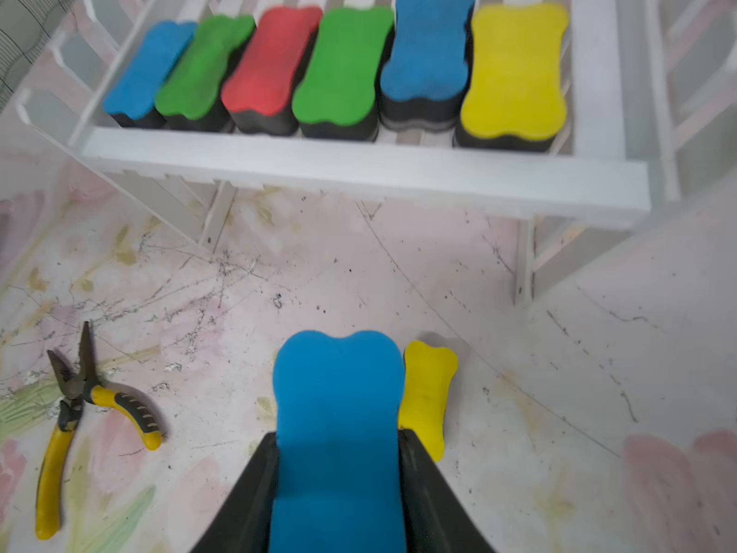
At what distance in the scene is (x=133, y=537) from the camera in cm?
22.7

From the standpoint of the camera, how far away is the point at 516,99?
0.129 meters

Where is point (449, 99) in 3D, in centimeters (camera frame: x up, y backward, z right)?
(7.0, -13.4, 3.3)

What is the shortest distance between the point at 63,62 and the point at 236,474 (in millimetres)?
274

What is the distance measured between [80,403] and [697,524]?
0.460 meters

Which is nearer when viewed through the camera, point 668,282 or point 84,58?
point 84,58

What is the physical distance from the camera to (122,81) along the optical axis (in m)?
0.163

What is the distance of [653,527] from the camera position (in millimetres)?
209

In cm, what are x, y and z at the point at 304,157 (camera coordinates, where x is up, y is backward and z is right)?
(5.2, -14.3, -3.1)

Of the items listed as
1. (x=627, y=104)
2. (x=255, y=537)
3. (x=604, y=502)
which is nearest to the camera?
(x=255, y=537)

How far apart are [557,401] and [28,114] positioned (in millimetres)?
354

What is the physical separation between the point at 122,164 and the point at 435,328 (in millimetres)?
235

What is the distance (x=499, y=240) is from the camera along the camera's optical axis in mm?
272

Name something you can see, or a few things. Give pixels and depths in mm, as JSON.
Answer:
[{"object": "blue eraser", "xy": [337, 406], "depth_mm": 87}]

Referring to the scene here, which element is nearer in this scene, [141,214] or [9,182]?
[141,214]

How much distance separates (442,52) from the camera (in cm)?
14.0

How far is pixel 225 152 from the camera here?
0.489ft

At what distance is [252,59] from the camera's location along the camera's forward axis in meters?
0.153
